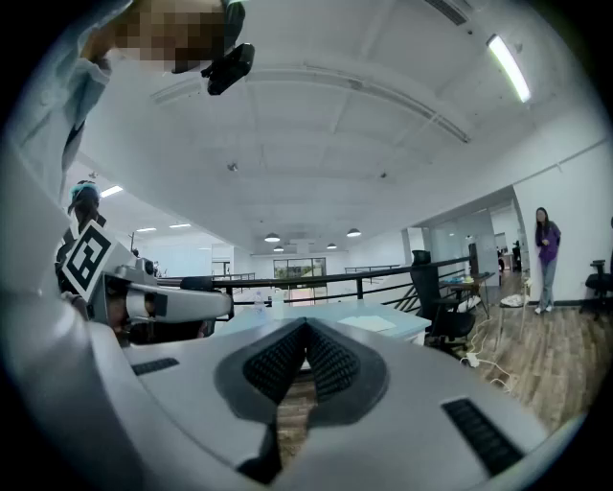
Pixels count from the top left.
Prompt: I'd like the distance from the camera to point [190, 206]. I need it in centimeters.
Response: about 256.3 centimeters

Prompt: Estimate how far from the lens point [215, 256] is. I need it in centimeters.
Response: about 528.1 centimeters

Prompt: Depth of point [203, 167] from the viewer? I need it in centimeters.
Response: about 260.7 centimeters

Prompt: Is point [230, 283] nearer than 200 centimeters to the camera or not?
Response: yep

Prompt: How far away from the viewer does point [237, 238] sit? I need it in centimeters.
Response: about 512.6 centimeters

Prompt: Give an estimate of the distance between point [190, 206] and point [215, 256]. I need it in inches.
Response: about 127.1 inches

